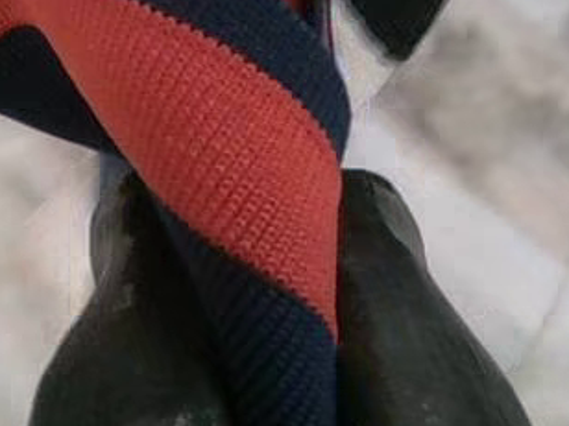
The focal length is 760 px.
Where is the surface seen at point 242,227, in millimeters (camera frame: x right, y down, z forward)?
(-3, 1, 57)

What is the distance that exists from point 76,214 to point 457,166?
1.556 ft

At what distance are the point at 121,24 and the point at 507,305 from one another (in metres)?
0.87

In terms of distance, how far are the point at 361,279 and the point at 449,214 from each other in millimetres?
880

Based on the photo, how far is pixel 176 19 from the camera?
54 millimetres

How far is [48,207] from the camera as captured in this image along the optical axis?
833 mm

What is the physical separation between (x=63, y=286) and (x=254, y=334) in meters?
0.77

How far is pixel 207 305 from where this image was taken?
0.194 feet

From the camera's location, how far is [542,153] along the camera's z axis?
3.291ft

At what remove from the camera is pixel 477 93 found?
1.04 metres

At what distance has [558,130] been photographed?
103.1 centimetres

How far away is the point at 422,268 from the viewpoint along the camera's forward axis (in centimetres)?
7.2

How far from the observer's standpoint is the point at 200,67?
0.06 m

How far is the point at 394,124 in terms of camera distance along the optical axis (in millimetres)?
988

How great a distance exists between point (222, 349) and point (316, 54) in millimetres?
24

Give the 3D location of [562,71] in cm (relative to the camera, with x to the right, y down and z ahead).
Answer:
(38.9, -20.2, 109.6)

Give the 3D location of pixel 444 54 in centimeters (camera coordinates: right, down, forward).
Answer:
(22.2, -22.4, 107.6)

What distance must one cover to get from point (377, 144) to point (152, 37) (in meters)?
0.92
